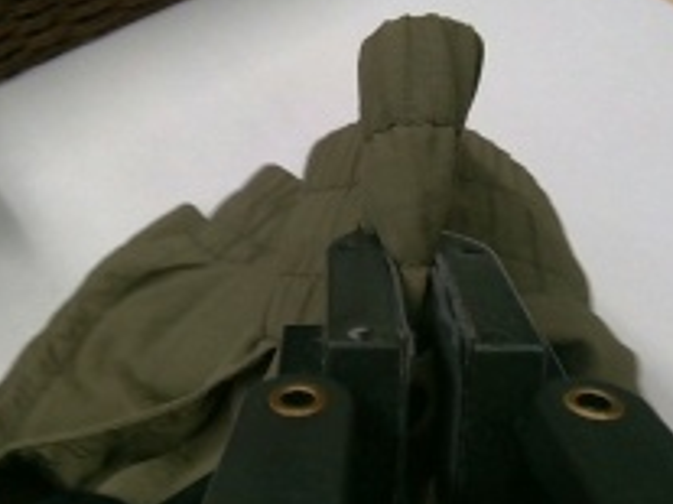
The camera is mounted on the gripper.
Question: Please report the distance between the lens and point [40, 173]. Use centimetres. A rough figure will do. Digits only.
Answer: 32

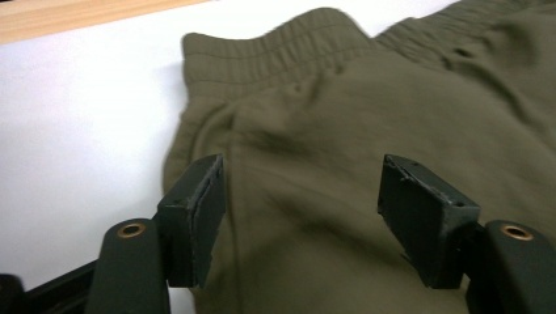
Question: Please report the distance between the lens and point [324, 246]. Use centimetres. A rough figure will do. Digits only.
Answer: 13

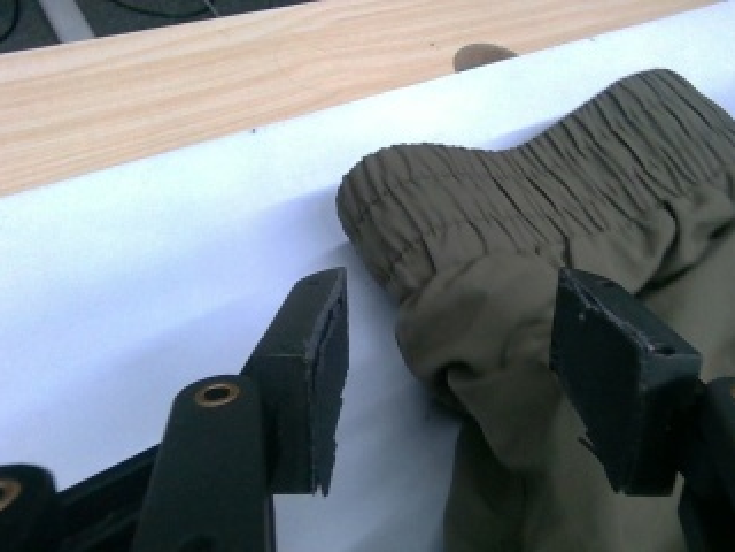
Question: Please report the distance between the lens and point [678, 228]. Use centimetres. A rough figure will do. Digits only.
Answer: 17

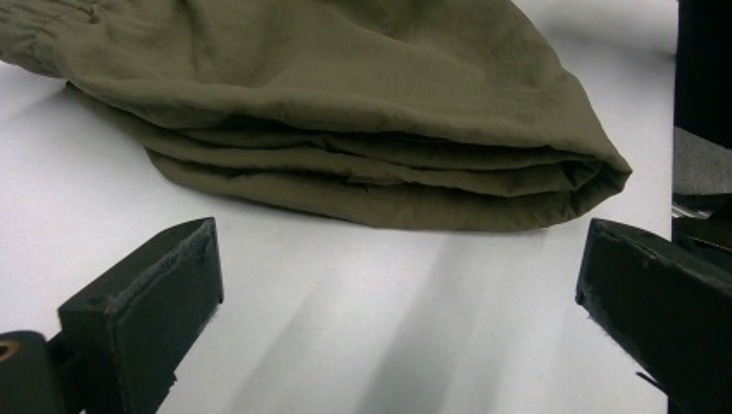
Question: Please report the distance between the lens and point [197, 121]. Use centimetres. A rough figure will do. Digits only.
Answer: 15

